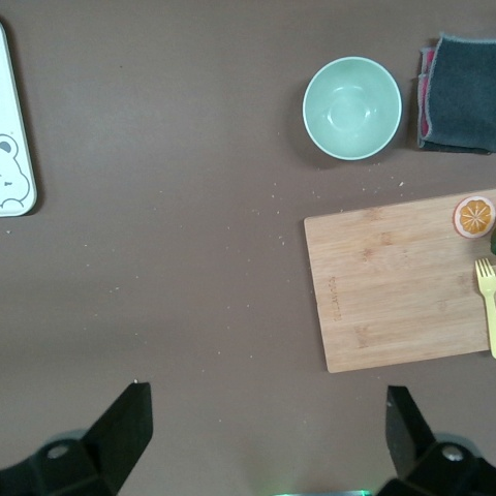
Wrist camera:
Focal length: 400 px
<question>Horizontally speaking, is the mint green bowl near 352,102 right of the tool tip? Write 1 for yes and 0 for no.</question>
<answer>1</answer>
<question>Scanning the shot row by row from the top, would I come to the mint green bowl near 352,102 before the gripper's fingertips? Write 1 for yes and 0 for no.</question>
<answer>1.</answer>
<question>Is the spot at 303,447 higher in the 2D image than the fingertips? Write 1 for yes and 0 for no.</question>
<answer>0.</answer>
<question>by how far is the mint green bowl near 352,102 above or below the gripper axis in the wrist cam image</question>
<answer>Up: 0.207 meters.</answer>
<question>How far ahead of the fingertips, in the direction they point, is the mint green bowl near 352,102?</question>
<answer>~0.378 meters.</answer>
